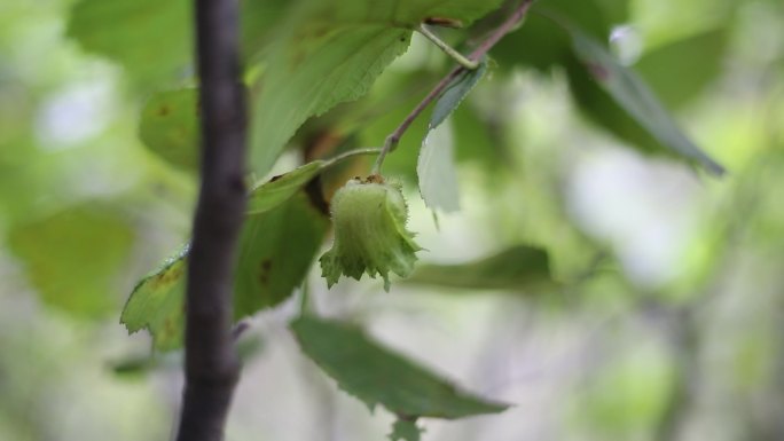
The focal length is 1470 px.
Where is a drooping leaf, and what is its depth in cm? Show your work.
Position in the image: (383, 372)
Edges: (291, 329), (500, 411)
Size in the image = sqrt((500 - 291)^2 + (411 - 329)^2) = 225 px
Actual size ≈ 7.4 cm
Distance = focal length * actual size / size in the image = 1470 * 7.4 / 225 = 48.3 cm
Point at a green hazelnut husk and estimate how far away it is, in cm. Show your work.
Position in the image: (369, 233)
Edges: (358, 280), (375, 175)
Size in the image = sqrt((375 - 358)^2 + (280 - 175)^2) = 106 px
Actual size ≈ 2.8 cm
Distance = focal length * actual size / size in the image = 1470 * 2.8 / 106 = 38.8 cm
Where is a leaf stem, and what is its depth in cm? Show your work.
Position in the image: (352, 155)
Edges: (324, 163), (381, 148)
Size in the image = sqrt((381 - 324)^2 + (163 - 148)^2) = 59 px
Actual size ≈ 1.6 cm
Distance = focal length * actual size / size in the image = 1470 * 1.6 / 59 = 39.9 cm
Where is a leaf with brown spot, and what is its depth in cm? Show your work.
Position in the image: (256, 272)
Edges: (127, 329), (327, 221)
Size in the image = sqrt((327 - 127)^2 + (329 - 221)^2) = 227 px
Actual size ≈ 7.0 cm
Distance = focal length * actual size / size in the image = 1470 * 7.0 / 227 = 45.3 cm
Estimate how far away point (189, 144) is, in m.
0.517
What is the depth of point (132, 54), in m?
0.586
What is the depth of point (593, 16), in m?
0.548
